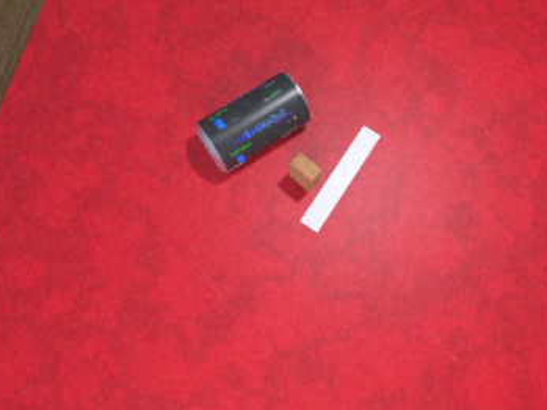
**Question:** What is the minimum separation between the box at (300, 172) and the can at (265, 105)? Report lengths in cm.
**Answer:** approx. 3.1 cm

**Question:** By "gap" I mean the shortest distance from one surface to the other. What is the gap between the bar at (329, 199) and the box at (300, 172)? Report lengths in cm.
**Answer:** approx. 0.8 cm

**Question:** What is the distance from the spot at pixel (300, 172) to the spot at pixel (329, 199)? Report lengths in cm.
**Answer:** approx. 6.4 cm

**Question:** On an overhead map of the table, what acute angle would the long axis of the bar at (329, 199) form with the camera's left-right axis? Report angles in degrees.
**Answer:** approx. 56 degrees

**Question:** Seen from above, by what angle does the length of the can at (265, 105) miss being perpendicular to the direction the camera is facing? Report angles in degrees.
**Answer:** approx. 33 degrees

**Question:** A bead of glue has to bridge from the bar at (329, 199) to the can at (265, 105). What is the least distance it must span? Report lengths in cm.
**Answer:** approx. 5.8 cm

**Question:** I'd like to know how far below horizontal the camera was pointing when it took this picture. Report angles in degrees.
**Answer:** approx. 79 degrees

